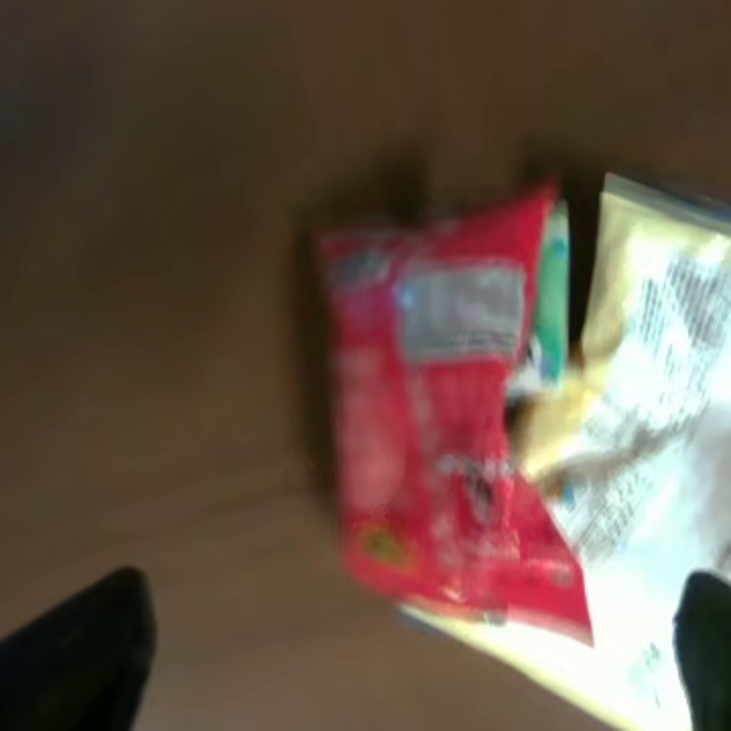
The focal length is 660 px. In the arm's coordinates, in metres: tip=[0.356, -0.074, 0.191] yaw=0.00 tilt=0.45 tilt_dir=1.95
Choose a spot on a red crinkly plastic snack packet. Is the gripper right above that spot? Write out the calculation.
Red crinkly plastic snack packet: pixel (451, 541)
Spot straight below the gripper: (476, 470)
Gap right in the image: about -0.009 m
Gap up in the image: about -0.027 m
Image right, in the arm's axes = (cos(yaw), sin(yaw)) = (cos(0.00), sin(0.00)) = (1.000, 0.000)
Image up, in the arm's axes = (-sin(yaw), cos(yaw)) = (0.000, 1.000)
Move = gap right * image right + gap up * image up = -0.009 * (1.000, 0.000) + (-0.027) * (0.000, 1.000) = (-0.009, -0.027) m
Goal = tip + move = (0.356, -0.074) + (-0.009, -0.027) = (0.347, -0.101) m
Length of the move = sqrt((-0.009)^2 + (-0.027)^2) = 0.028 m
Lined up (within 0.02 m)? 0.028 >= 0.02, so no
